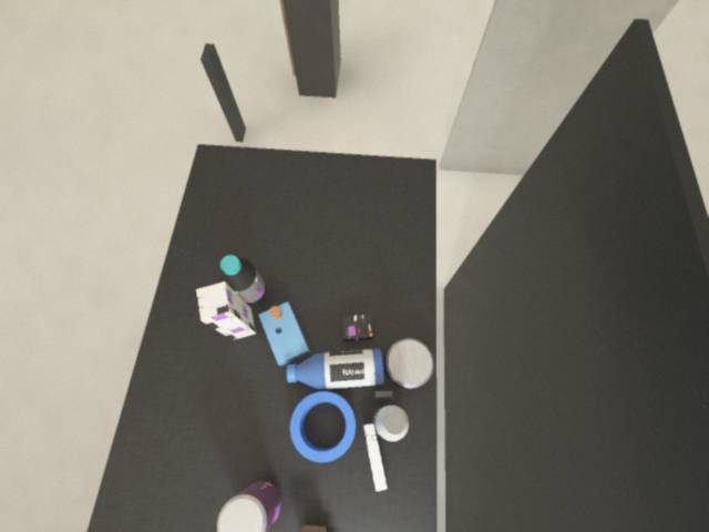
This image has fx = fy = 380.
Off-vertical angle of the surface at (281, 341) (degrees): 90
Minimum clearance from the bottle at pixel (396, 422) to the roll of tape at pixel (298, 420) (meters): 0.031
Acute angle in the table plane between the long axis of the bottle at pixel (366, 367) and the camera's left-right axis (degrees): 4
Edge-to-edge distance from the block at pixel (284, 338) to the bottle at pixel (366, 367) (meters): 0.010
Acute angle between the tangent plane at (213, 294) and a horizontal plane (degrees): 0
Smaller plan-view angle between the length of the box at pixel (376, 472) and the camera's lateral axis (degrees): 78
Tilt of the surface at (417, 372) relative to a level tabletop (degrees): 0
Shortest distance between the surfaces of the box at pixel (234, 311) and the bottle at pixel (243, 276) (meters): 0.008
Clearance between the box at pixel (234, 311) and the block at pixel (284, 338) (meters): 0.017
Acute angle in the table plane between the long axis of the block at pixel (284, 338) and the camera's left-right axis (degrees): 64
